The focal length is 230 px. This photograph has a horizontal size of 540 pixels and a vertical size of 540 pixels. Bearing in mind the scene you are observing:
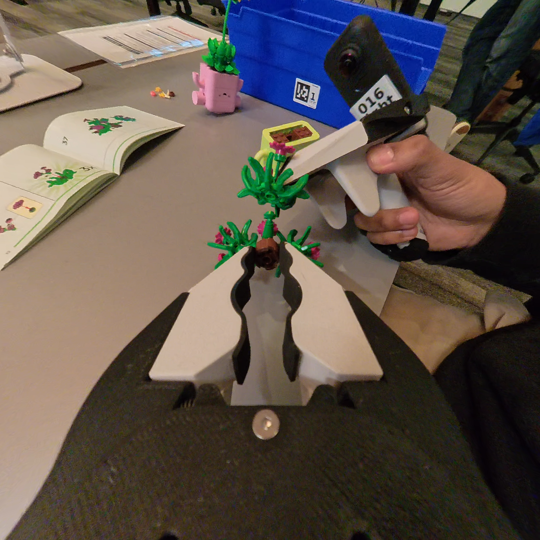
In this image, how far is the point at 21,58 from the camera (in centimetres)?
34.3

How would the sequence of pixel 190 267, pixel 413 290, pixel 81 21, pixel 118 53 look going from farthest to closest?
pixel 81 21, pixel 413 290, pixel 118 53, pixel 190 267

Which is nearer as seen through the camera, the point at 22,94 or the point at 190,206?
the point at 190,206

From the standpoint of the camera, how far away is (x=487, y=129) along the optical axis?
5.646 ft

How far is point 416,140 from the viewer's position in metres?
0.15

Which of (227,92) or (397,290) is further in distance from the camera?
(227,92)

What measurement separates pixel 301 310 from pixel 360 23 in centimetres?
23.7

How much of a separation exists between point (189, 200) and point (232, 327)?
207 mm

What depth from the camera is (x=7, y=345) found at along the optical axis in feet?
0.51

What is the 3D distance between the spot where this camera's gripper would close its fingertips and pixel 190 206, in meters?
0.14

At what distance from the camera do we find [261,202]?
0.14 metres

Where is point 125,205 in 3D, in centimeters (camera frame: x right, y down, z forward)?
(-15.0, -6.7, 23.5)

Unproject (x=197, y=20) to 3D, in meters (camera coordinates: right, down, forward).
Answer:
(-0.756, -2.602, 2.364)

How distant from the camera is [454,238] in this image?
0.20 m

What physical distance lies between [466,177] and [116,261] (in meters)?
0.29

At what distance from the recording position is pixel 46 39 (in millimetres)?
435

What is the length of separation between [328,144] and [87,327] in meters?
0.21

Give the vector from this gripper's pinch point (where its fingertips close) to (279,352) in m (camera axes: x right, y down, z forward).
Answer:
(0.007, 0.077, 0.020)

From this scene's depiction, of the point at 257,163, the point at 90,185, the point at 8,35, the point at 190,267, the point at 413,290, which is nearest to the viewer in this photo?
the point at 257,163

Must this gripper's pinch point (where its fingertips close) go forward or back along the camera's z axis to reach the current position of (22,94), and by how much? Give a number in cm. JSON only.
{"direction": "forward", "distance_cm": 16.5}

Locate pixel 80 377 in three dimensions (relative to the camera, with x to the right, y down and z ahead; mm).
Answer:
(-126, 72, 151)

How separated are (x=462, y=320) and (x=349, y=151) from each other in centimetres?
24.2

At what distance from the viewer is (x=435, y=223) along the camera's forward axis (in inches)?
7.72

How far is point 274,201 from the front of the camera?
13.8 centimetres

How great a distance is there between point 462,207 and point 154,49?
62.1 cm

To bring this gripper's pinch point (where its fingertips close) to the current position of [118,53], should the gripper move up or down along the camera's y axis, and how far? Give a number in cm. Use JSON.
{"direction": "up", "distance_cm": 39.7}

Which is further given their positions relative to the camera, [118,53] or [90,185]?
[118,53]
